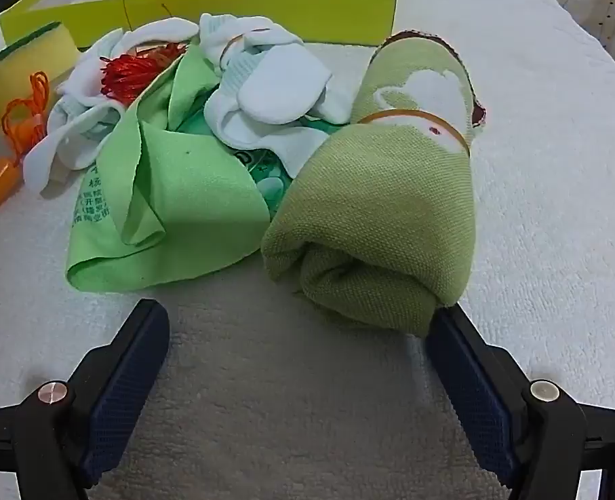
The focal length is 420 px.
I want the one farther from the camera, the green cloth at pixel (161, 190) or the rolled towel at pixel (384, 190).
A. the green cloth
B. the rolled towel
A.
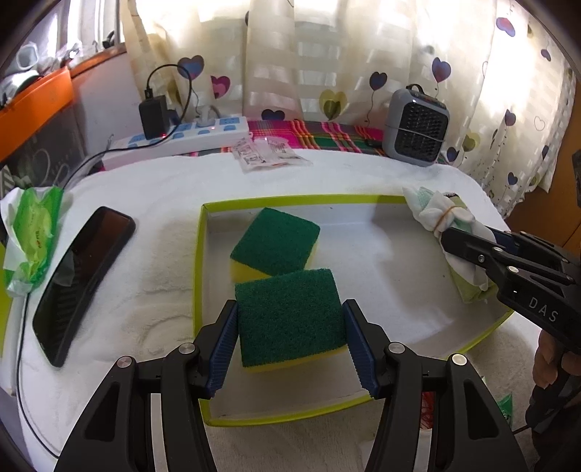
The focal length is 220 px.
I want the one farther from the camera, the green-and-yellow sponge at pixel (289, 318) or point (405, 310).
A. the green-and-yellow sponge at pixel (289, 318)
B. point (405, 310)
B.
